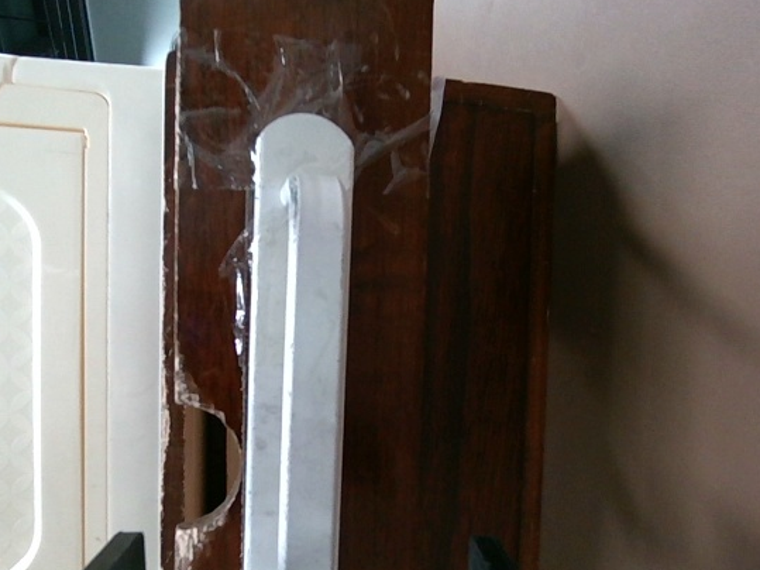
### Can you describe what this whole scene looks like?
A long white or silver bar handle is fixed to a dark reddish-brown wooden surface, with clear tape stuck around its upper end. To the left is a cream-white panel with a patterned inset, and to the right is a plain pinkish-beige surface with shadows on it. The wood has a chipped edge and a rounded cutout near the lower left.

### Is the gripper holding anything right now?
No, its dark tips are apart at the bottom edge and nothing appears to be held.

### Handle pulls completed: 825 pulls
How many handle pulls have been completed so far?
825 pulls

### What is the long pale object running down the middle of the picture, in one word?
Handle

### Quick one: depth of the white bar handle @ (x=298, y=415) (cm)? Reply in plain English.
Estimated at 14.5 centimeters.

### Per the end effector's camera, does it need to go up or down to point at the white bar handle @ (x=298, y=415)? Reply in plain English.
Head up to aim at the white bar handle @ (x=298, y=415).

